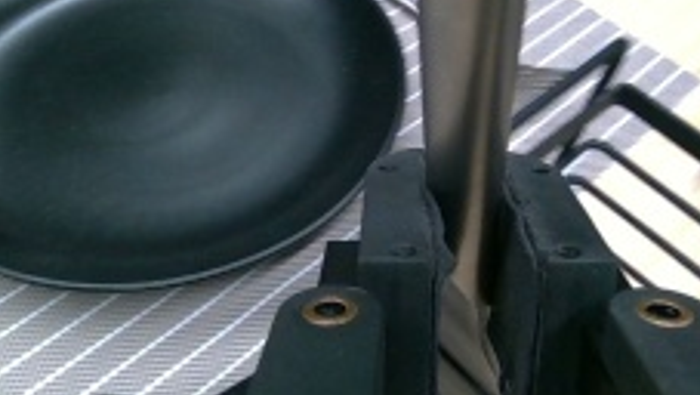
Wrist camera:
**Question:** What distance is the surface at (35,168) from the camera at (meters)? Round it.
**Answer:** 0.28 m

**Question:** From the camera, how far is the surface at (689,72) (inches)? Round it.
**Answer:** 13 in

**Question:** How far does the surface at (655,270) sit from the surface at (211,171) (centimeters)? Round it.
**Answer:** 19 cm

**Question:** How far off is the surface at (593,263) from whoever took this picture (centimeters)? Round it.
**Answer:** 7 cm

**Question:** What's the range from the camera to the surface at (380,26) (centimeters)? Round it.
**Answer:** 30 cm

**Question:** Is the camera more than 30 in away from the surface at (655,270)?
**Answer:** no

